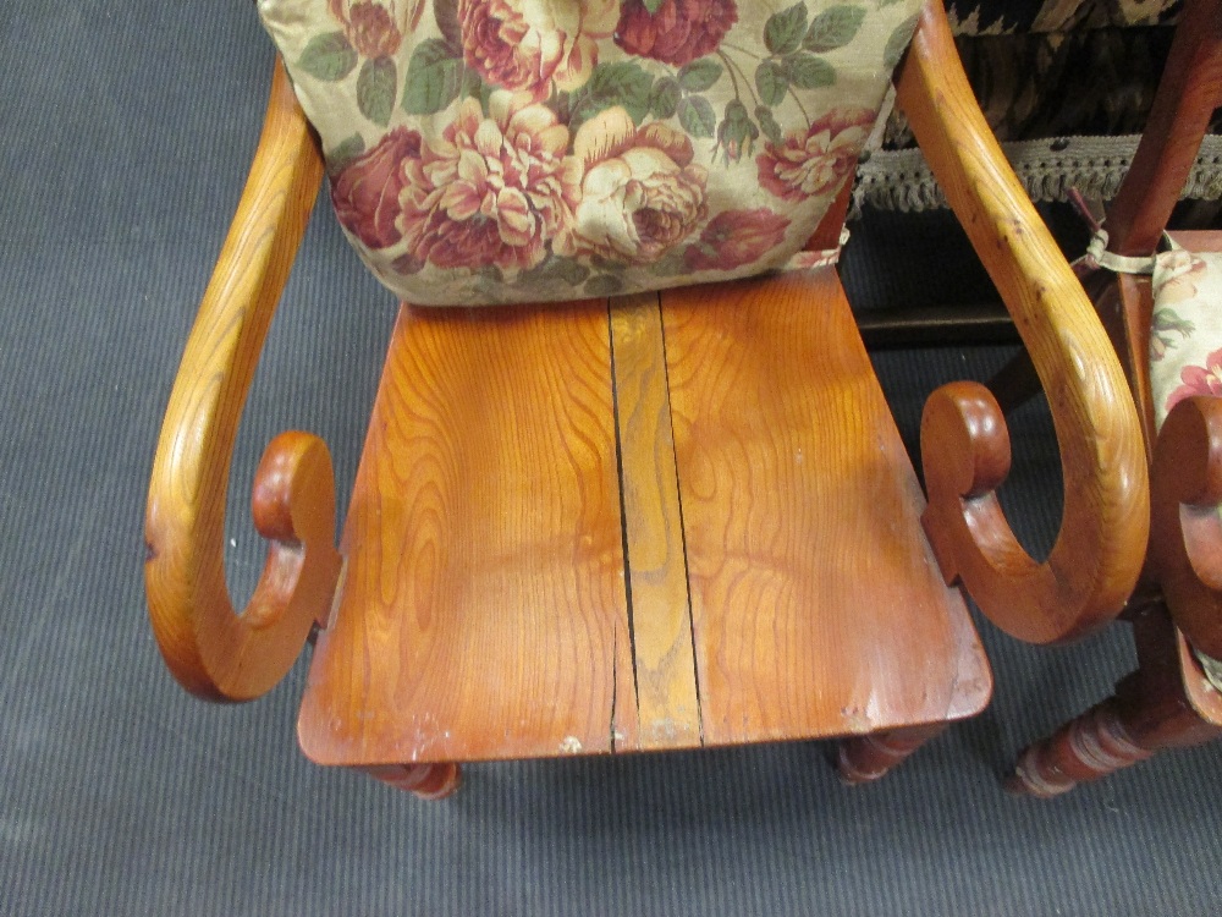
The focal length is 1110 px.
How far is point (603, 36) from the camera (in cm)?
85.6
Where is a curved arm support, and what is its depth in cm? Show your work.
Pixel: (208, 452)
Edge pixels: (223, 697), (276, 71)
Size in the image = √((276 − 223)² + (697 − 71)²) = 628 px
True size ≈ 43.0 cm
Distance from the camera = focal length × true size / size in the image = 1110 × 43.0 / 628 = 76.0 cm
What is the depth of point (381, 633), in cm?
85.1
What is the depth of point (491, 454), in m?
0.926
